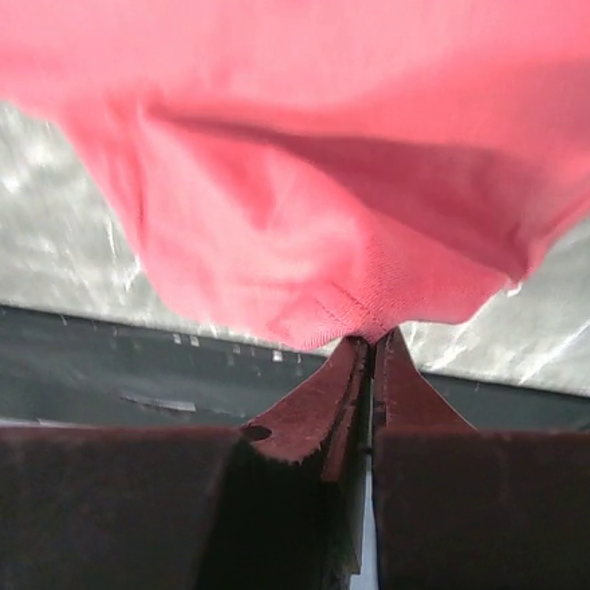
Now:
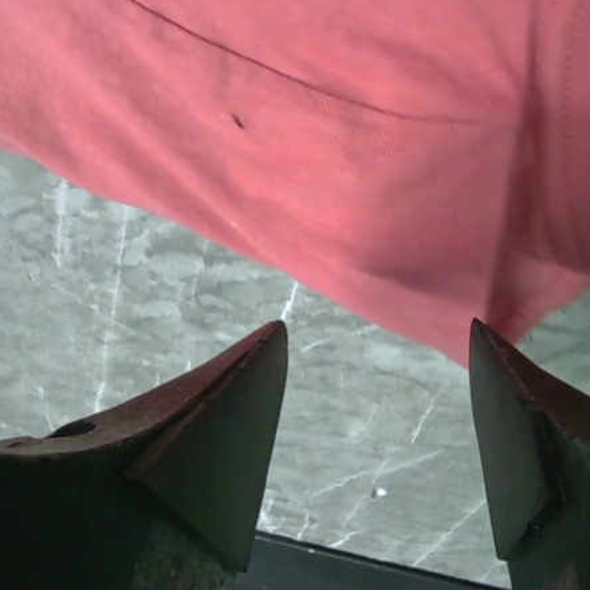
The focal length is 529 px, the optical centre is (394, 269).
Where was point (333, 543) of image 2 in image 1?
[435, 364]
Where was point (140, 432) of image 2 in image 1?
on the gripper
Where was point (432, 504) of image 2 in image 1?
[570, 298]
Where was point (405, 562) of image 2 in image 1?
[513, 378]
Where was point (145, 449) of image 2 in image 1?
on the gripper
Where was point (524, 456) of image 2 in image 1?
on the gripper
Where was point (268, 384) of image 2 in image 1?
on the gripper
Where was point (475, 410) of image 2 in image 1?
on the gripper
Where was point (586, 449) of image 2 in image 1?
on the gripper
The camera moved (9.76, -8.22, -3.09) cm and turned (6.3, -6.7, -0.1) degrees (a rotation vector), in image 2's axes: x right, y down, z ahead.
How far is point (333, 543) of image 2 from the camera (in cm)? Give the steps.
Match in image 1: (435, 364)
Lens distortion: small
Corrected for the turn = (435, 364) rotated by (-6.3, 6.7, 0.1) degrees = (500, 428)
Disparity in x = 500 - 333 = 167 px
Pixels from centre = 500 - 394 = 106 px
Depth = (focal length × move right - pixels from centre × move ahead) / disparity = (529 × 9.76 - 106 × (-3.09)) / 167 = (5163.04 - (-327.54)) / 167 = 5490.58 / 167 = 32.9 cm
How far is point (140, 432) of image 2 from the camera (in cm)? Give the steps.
Match in image 1: it moves with the camera, so can't triangulate
Estimated depth ≈ 7.3 cm
